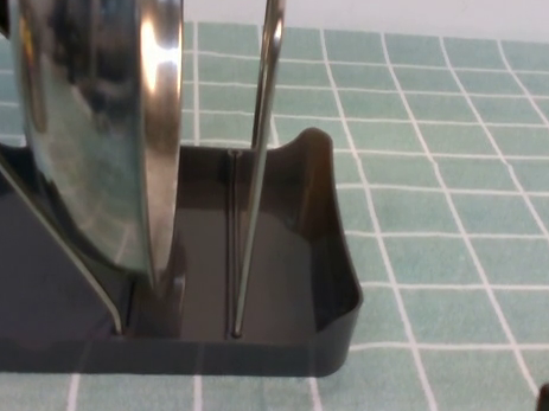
[request] Answer this for the image: the tray floor at pixel (316,238) closer to the camera than the point at (352,132)?
[reply] yep
[request] Range to the point at (230,214)?
[reply] roughly 40.6 cm
[request] depth of the point at (543,220)
[reply] roughly 44.6 cm
[request] Camera distance of the point at (453,386)?
[reply] roughly 33.0 cm
[request] Report the depth value at the point at (432,300).
[reply] roughly 37.4 cm
